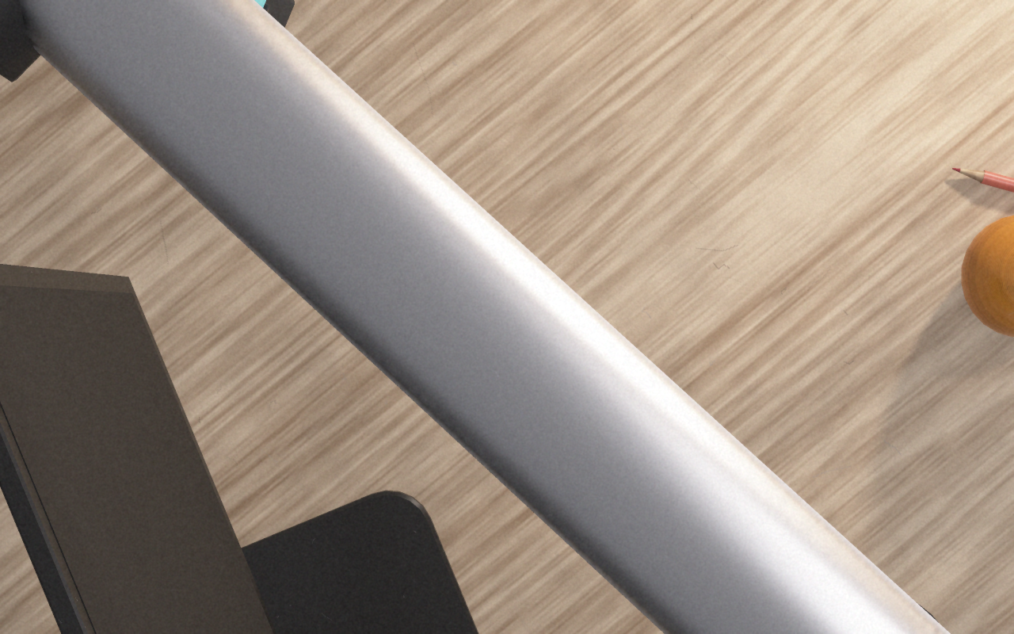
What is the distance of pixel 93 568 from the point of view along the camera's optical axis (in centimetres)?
65.8

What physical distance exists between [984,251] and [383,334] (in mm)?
578

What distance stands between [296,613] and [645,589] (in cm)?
57.1

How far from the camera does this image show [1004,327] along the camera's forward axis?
1042mm

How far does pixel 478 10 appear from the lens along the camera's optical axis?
1087 millimetres

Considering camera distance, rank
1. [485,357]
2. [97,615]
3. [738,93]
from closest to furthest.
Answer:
[485,357]
[97,615]
[738,93]

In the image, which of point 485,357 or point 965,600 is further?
point 965,600

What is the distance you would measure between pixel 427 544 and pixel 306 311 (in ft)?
0.48

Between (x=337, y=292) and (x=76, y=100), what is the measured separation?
588 millimetres

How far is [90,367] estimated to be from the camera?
0.78m

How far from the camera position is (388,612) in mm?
1077

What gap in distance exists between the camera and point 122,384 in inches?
32.46

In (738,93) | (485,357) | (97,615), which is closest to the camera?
(485,357)

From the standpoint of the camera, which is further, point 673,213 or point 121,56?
point 673,213

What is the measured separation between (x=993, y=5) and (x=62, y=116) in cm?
53.0

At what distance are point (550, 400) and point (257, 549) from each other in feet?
1.89

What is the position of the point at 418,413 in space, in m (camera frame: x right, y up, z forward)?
(-0.050, -0.054, 1.087)

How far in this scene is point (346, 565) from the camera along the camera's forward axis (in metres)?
1.08

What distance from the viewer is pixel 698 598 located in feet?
1.73

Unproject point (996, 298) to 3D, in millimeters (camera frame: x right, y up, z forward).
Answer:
(263, 10, 1033)

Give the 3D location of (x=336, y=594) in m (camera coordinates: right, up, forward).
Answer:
(-0.096, -0.156, 1.077)

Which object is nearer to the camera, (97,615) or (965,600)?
(97,615)

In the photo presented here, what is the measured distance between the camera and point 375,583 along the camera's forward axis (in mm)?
1077
